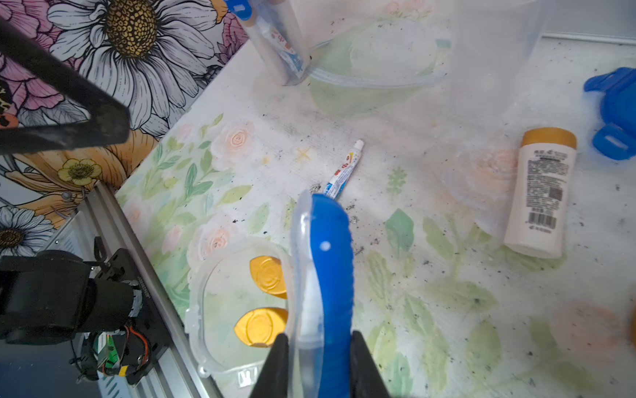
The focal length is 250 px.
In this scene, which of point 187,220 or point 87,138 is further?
point 187,220

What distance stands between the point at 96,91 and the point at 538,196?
12.27 inches

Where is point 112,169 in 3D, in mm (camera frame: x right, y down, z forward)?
(-447, -59, 533)

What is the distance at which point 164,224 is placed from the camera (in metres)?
0.407

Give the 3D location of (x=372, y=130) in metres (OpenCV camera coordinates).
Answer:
(0.073, -0.086, 0.336)

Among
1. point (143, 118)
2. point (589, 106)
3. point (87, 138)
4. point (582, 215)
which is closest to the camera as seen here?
point (87, 138)

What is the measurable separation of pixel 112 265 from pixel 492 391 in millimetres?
523

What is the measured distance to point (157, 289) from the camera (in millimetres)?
360

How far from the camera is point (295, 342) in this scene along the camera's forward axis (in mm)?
80

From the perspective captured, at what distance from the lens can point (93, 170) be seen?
1.670 feet

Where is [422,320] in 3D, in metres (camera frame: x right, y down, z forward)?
(0.101, 0.110, 0.236)

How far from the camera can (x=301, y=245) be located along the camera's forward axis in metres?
0.076

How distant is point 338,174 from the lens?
1.014ft

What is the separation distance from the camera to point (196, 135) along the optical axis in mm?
465

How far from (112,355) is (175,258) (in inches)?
4.96

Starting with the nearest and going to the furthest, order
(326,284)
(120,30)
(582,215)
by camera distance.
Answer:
(326,284)
(582,215)
(120,30)

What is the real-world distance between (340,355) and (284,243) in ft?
0.792

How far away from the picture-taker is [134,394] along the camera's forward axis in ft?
1.007

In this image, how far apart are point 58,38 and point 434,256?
2.075 ft

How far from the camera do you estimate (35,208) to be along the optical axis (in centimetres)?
47.2

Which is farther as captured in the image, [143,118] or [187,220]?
[143,118]

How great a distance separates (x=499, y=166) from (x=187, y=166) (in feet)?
1.527
